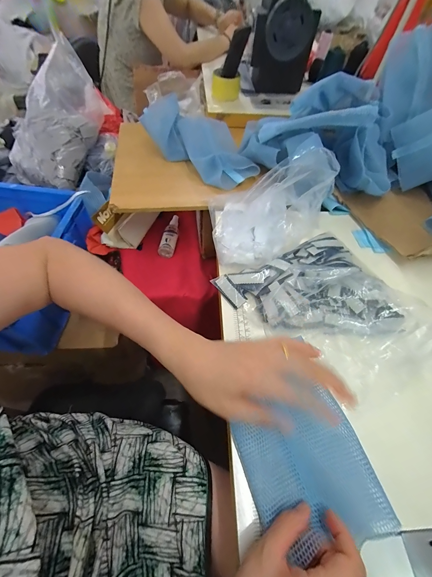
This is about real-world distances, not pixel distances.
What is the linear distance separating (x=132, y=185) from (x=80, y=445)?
19.40 inches

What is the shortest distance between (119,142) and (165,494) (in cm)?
78.4

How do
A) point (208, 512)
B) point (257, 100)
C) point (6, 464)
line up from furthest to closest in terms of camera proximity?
point (257, 100), point (208, 512), point (6, 464)

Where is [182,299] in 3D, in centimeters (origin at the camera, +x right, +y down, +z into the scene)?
(-7.6, 2.4, 57.1)

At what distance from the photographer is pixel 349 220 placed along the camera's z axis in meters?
0.516

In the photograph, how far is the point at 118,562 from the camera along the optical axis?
341 millimetres

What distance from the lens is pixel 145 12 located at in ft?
2.815

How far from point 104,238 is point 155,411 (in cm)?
44.0

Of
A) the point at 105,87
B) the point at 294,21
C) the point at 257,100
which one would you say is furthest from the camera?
the point at 105,87

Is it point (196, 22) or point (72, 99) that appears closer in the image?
point (72, 99)

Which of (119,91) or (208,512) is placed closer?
(208,512)

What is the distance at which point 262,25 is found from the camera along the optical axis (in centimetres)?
67.1

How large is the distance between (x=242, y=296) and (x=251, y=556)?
0.288m

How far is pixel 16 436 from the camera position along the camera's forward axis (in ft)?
1.194

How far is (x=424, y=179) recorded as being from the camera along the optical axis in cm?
50.3

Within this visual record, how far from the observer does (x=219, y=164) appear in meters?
0.545

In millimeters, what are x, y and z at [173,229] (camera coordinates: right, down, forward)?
(-114, -156, 668)

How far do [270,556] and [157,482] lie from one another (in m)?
0.212

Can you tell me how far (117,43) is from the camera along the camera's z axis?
94.2cm

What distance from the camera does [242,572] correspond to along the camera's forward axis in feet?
0.733

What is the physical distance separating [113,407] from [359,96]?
0.889 meters

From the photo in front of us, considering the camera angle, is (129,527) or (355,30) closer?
(129,527)

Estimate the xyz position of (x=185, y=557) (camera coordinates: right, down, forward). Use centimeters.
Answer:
(-4.1, 36.4, 34.0)
